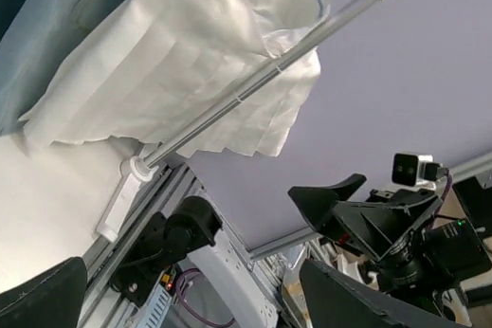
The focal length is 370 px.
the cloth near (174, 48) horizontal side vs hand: Left.
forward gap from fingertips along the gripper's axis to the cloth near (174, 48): 15 in.
